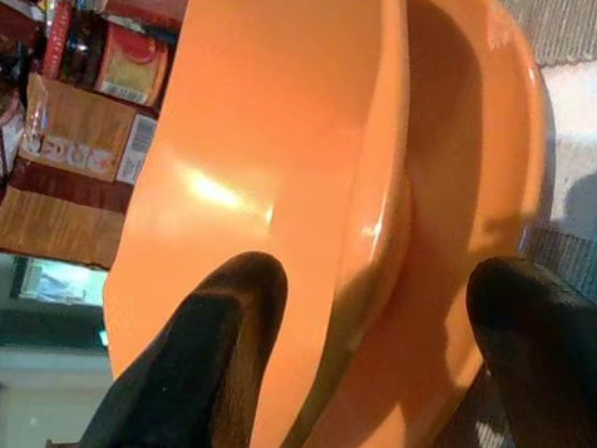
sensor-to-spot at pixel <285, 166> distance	21.8 centimetres.
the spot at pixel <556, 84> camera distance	12.8 centimetres.
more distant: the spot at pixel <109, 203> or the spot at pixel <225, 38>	The spot at pixel <109, 203>.
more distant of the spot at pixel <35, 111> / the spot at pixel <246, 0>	The spot at pixel <35, 111>.
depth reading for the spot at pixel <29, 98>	42.9 centimetres.
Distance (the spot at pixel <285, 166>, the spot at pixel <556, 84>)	11.5 centimetres.
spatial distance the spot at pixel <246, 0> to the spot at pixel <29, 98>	30.9 centimetres.
